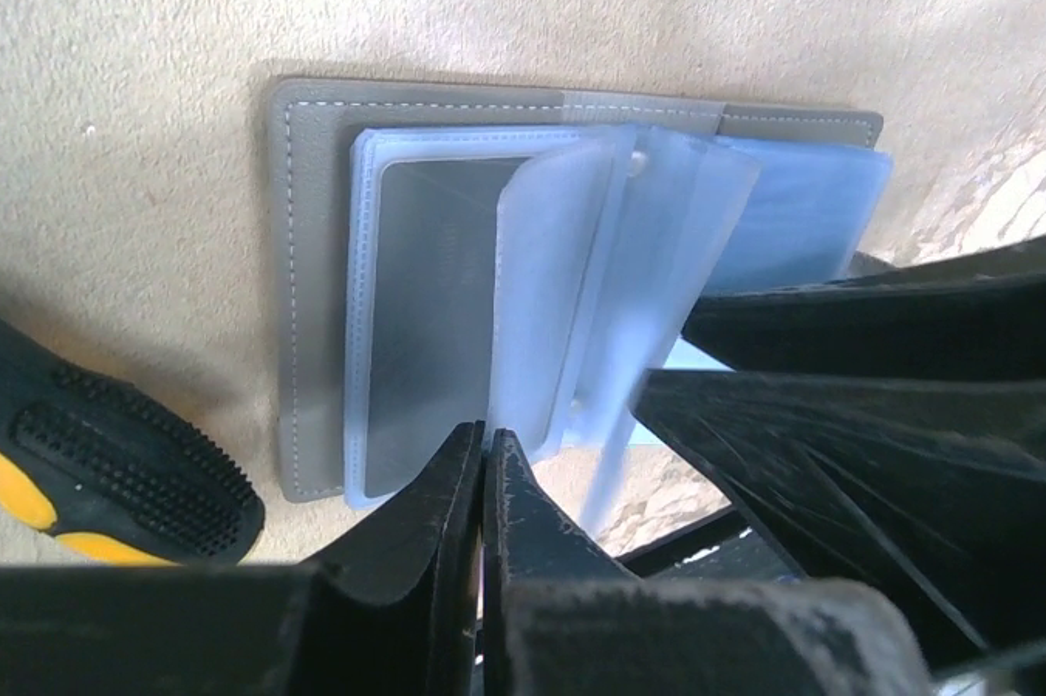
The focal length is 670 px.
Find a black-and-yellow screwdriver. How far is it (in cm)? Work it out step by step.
Pixel: (81, 455)
Opposite edges: (1, 505), (72, 364)
Apparent size = sqrt((72 - 1)**2 + (505 - 364)**2) = 158 px
True size ~ 2.6 cm
Distance from the camera = focal length * true size / apparent size = 670 * 2.6 / 158 = 11.0 cm
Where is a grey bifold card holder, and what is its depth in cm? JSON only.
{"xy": [322, 109], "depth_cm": 12.2}
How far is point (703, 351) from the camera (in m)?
0.18
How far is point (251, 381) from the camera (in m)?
0.15
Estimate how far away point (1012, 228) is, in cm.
25.5
